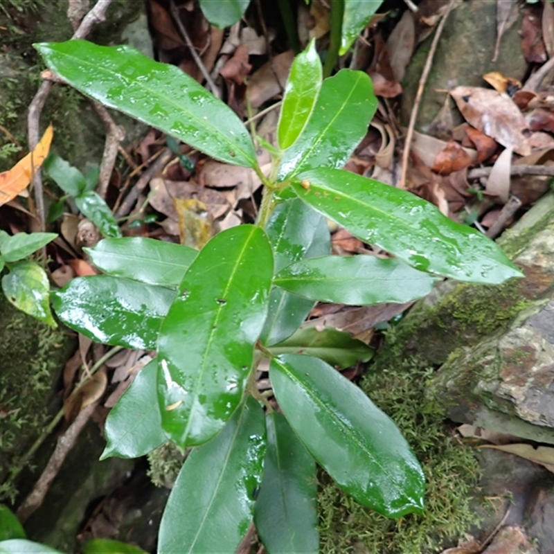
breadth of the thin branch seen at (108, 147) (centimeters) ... 1.0
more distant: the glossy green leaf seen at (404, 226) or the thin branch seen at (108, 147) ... thin branch
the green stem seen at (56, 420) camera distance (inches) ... 19.5
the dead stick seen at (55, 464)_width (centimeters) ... 0.9
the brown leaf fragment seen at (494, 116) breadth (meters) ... 0.031
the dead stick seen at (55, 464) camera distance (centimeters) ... 48.5
